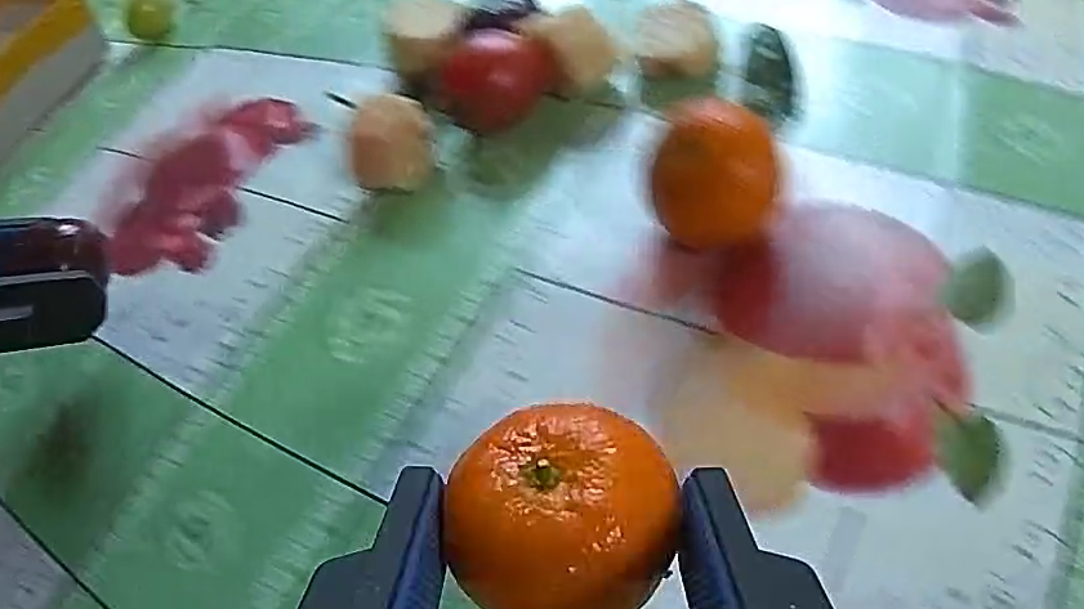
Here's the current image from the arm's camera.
Would a finger opening of 0.014m be too small for the tomato at x=494, y=76? Answer: yes
quick depth q: does the tomato at x=494, y=76 need to go farther from the cam or closer to the cam to get to the orange at x=558, y=506? Answer: closer
Which way in the image, up or down, should the robot move the orange at x=558, y=506 to put it at the tomato at x=494, y=76? Answer: up
